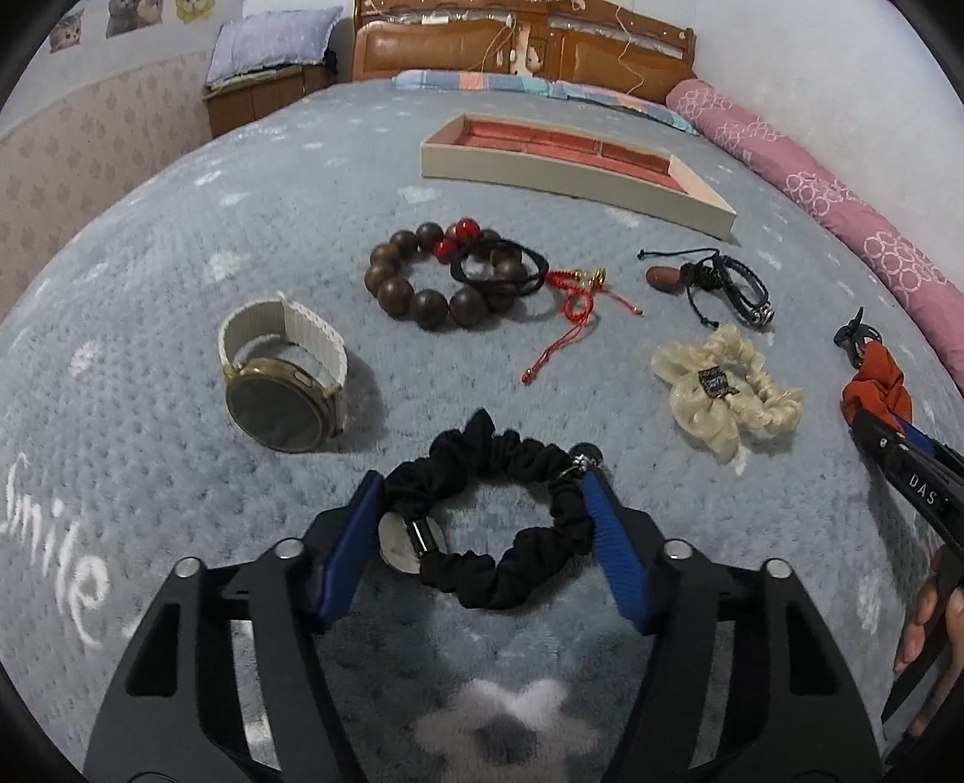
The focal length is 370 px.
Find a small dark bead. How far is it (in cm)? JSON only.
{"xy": [429, 308], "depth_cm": 17.8}
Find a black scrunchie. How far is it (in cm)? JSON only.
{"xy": [416, 485], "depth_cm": 11.6}
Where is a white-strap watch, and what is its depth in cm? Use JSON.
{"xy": [276, 400], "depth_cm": 11.6}
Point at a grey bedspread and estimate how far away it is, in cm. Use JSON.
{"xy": [199, 232], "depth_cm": 23.9}
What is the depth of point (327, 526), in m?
0.082
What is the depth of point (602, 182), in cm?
30.3
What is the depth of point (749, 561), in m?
0.107
